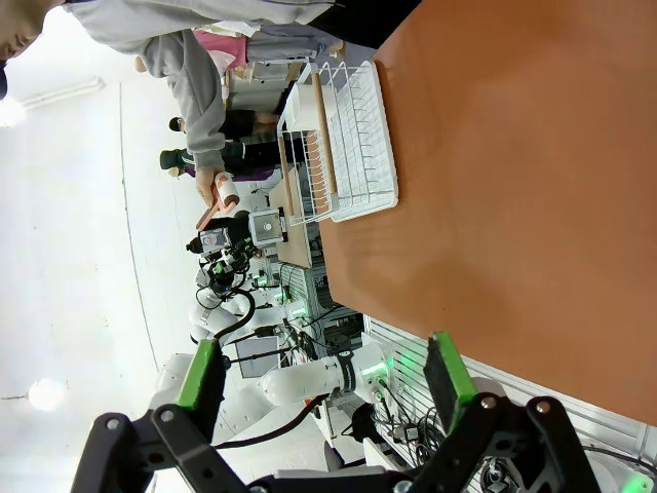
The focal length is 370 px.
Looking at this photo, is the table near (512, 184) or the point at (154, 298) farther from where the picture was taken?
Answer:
The point at (154, 298).
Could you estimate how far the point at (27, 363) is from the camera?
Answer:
Around 9ft.
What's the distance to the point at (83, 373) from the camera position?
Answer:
Around 10ft.
